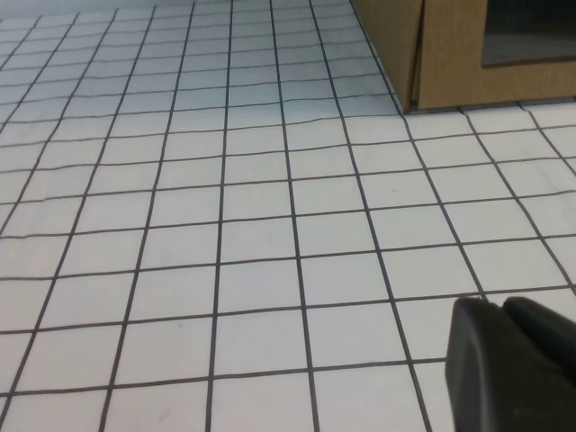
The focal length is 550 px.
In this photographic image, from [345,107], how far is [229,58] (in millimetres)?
155

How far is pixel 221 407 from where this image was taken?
0.808ft

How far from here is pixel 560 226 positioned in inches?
12.71

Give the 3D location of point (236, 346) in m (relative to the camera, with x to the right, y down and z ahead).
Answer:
(-0.026, 0.062, 0.271)

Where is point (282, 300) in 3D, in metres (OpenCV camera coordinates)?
(-0.004, 0.042, 0.293)

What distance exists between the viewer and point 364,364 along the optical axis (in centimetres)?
25.8

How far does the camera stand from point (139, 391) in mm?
256

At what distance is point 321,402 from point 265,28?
45.7cm

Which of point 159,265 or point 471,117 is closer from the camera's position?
point 159,265

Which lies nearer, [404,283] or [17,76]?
[404,283]

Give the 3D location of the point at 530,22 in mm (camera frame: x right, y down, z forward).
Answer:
(178, -147, 409)

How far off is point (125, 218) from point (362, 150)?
17.2 centimetres

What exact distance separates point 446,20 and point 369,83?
10.5 centimetres

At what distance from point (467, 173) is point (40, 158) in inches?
12.31

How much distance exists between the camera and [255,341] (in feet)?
0.895

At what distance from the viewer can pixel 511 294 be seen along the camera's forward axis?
286 millimetres

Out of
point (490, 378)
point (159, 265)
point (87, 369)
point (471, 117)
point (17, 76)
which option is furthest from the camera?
point (17, 76)

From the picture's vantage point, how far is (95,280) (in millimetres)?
314

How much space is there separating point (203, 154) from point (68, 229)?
11.1cm

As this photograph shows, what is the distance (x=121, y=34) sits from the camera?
1.997ft

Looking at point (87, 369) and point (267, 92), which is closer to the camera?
point (87, 369)

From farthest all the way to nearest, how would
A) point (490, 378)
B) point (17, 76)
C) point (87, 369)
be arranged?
point (17, 76) > point (87, 369) > point (490, 378)

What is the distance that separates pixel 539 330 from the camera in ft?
0.325
